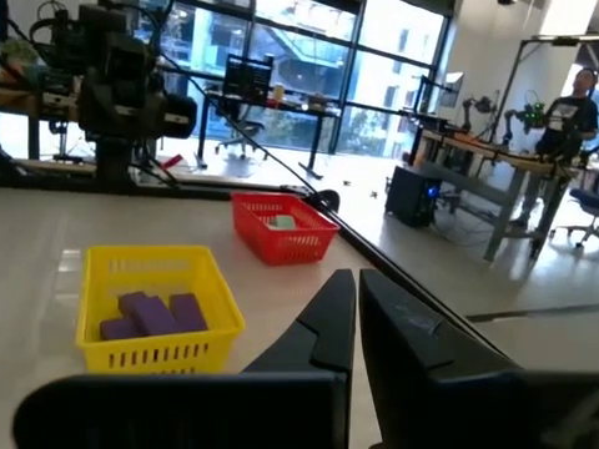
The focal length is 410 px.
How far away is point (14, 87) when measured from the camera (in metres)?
1.59

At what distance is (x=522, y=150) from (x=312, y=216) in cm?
328.9

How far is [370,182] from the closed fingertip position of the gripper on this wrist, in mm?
4597

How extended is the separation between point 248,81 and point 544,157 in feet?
8.98

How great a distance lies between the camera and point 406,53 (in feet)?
15.27

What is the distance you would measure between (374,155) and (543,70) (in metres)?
1.99

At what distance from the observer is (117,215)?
61.2 cm

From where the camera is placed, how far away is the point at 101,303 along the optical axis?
38.6 centimetres

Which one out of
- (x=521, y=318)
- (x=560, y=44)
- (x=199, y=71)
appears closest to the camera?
(x=521, y=318)

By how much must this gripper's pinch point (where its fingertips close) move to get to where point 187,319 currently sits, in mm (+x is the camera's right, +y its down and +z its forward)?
(-116, 66, 259)

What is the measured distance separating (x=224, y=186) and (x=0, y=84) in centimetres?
134.3

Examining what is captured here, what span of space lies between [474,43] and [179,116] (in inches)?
189.21

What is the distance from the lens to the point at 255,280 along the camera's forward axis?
500 millimetres

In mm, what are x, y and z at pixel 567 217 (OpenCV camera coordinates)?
(2750, -71, 3982)

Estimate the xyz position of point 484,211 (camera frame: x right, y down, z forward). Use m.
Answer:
(1.656, -0.118, 3.526)

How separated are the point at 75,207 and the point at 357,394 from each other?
0.48 meters

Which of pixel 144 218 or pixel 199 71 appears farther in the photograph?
pixel 199 71

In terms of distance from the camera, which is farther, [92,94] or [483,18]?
[483,18]

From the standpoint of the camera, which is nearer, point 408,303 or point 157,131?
point 408,303

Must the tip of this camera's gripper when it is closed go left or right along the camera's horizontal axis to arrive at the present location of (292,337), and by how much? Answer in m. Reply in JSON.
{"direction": "left", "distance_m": 0.019}

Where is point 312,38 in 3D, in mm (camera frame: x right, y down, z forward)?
(148, -2032, 4407)

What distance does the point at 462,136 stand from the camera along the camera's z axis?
143.42 inches

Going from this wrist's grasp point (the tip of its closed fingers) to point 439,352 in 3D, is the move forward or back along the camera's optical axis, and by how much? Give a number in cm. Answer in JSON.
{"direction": "back", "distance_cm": 4.5}

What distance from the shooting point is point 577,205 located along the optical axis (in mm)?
3953

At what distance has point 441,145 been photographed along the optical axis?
3.90 metres

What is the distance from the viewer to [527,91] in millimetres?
3600

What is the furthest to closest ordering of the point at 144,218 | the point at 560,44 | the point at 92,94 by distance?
1. the point at 560,44
2. the point at 144,218
3. the point at 92,94
